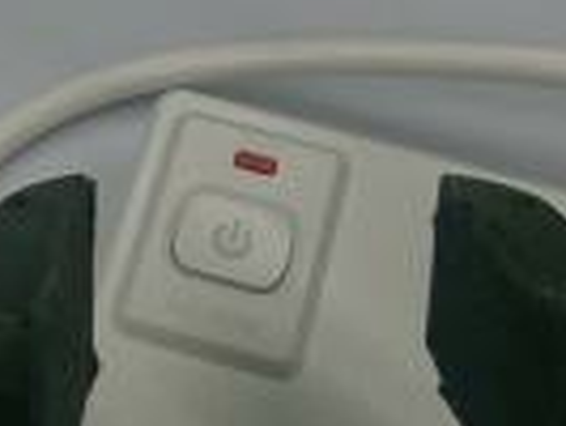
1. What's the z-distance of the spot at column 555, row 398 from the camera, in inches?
3.1in
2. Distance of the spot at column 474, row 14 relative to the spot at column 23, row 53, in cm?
9.2cm
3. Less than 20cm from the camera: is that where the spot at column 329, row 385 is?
yes
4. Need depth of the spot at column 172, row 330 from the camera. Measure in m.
0.136m
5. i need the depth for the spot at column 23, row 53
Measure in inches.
7.1in
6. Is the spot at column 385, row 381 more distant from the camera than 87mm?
yes
